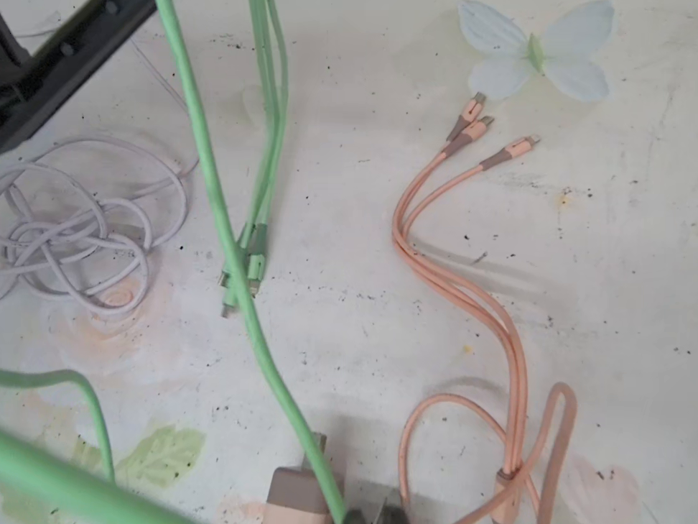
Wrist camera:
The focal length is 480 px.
What's the distance to point (45, 296) from the camera position?
=> 31 cm
Calculate the distance from point (428, 499) to point (691, 233).
=> 20 cm
Say the depth of point (126, 285).
=> 31 cm
What's the z-distance of point (556, 351) from the camera?
=> 25 cm
Estimate depth: point (691, 233).
=> 26 cm
What is the depth value of point (232, 422)?
=> 27 cm
hey which is further back, point (428, 499) or point (307, 330)
=> point (307, 330)
